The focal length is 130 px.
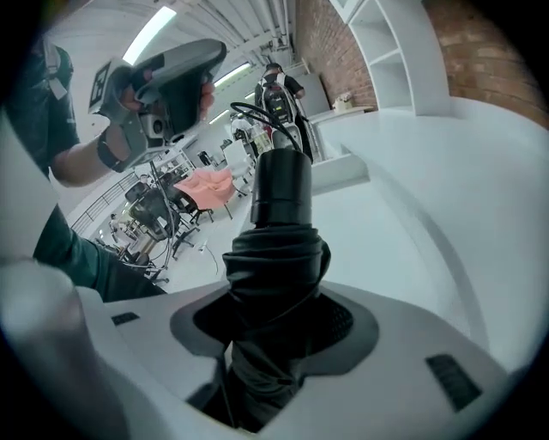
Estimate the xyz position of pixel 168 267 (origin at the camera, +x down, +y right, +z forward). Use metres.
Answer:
(0.805, -1.671, 1.629)

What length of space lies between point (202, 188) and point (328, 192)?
166.3 centimetres

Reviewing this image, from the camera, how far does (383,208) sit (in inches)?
8.72

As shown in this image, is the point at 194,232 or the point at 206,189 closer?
the point at 206,189

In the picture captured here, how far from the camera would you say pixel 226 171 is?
199.9cm

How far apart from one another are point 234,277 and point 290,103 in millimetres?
1506

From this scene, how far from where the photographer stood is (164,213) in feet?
4.985

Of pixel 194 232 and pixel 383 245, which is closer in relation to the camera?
pixel 383 245

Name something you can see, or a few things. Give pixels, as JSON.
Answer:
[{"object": "umbrella", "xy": [279, 224]}]

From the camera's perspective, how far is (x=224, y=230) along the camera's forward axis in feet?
5.608

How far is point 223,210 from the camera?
7.208ft

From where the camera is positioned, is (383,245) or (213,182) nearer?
(383,245)

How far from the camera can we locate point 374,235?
19.6 centimetres

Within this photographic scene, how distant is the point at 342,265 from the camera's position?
0.624 feet

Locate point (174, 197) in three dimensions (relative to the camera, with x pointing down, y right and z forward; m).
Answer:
(-0.330, -1.697, 1.869)

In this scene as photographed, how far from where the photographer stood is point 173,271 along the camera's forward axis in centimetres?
149.6

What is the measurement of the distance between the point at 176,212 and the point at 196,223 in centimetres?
54.9

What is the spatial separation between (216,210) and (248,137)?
1.808m
